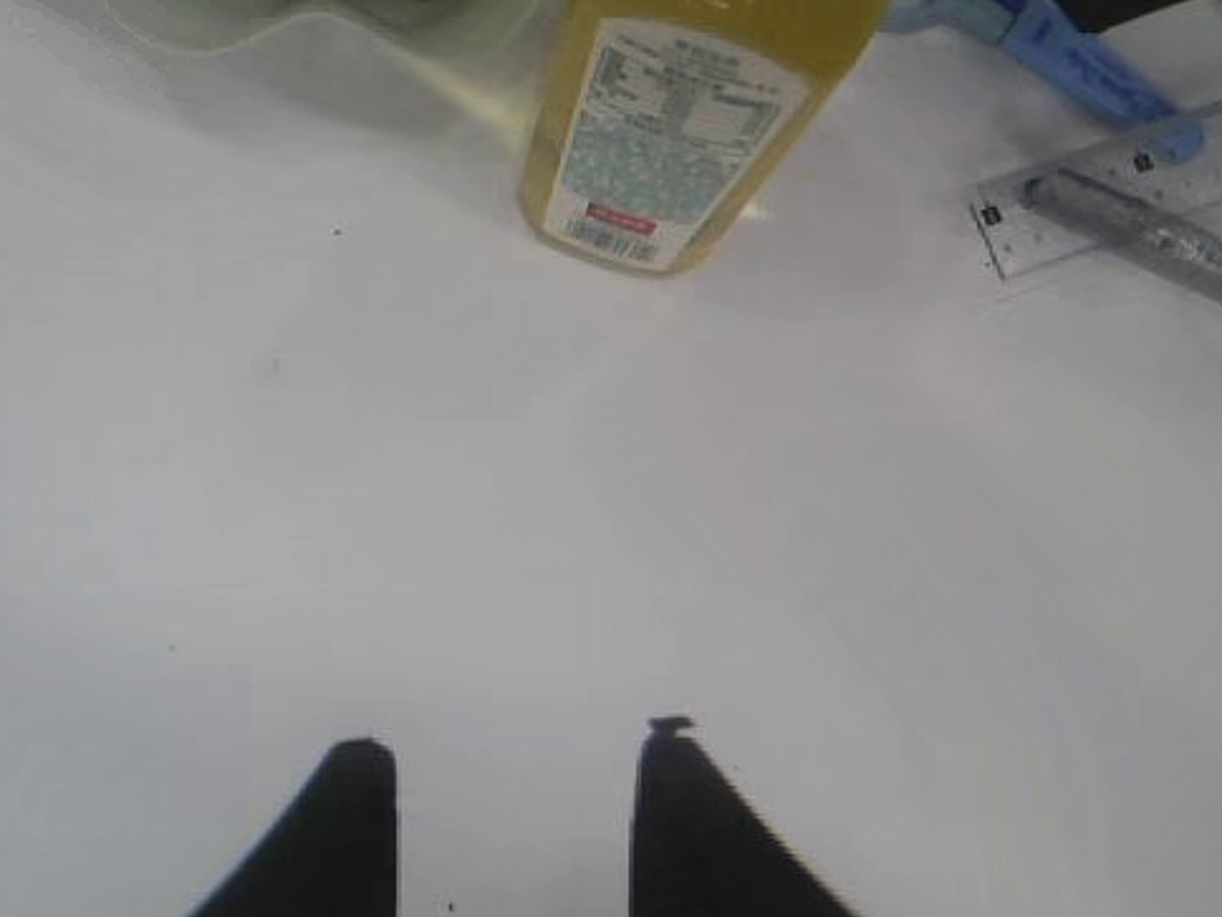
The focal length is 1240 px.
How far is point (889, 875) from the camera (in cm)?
34.1
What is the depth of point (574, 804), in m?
0.33
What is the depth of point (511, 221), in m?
0.35
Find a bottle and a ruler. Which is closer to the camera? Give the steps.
Bottle: at (693, 89), depth: about 24.8 cm
Ruler: at (1137, 180), depth: about 37.3 cm
Depths: 24.8 < 37.3
Closer to the camera: bottle
